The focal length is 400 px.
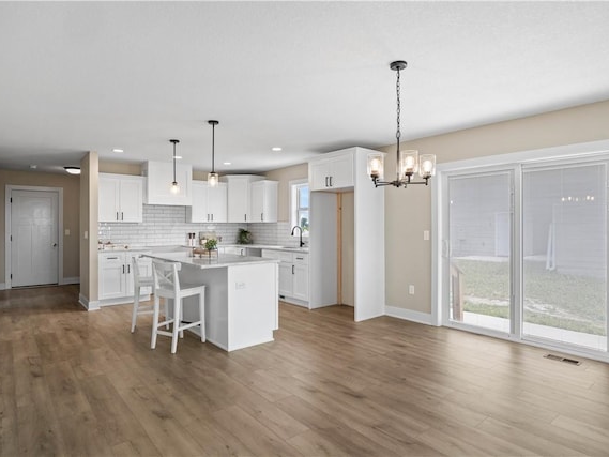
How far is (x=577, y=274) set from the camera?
13.0ft

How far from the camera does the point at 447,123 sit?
14.7 feet

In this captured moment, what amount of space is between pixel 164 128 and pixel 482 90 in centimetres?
345

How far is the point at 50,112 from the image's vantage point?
4056 mm

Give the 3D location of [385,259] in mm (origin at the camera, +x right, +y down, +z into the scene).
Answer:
(1173, 448, 5712)

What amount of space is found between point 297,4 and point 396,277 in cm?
417

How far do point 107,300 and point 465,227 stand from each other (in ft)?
18.1

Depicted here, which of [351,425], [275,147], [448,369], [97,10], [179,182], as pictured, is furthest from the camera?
[179,182]

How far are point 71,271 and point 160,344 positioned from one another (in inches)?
229

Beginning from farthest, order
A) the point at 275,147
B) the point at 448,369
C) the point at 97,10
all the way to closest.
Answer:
1. the point at 275,147
2. the point at 448,369
3. the point at 97,10

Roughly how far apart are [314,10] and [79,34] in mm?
1448

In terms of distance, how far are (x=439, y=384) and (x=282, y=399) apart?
1294 mm

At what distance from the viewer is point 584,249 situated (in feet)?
12.8

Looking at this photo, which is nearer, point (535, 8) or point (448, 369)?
point (535, 8)

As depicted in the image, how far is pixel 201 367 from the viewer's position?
3.63m

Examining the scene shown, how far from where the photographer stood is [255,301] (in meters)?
4.33

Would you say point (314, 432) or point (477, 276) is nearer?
point (314, 432)

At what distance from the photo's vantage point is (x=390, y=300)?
5661 millimetres

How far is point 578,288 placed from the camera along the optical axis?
3.97 meters

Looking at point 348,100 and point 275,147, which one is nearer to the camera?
point 348,100

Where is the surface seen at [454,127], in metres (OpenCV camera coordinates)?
(1.77, -1.19, 4.67)

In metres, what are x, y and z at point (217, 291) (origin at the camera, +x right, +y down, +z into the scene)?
(-0.95, 0.69, 4.32)

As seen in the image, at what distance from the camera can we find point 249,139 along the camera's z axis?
17.4 ft
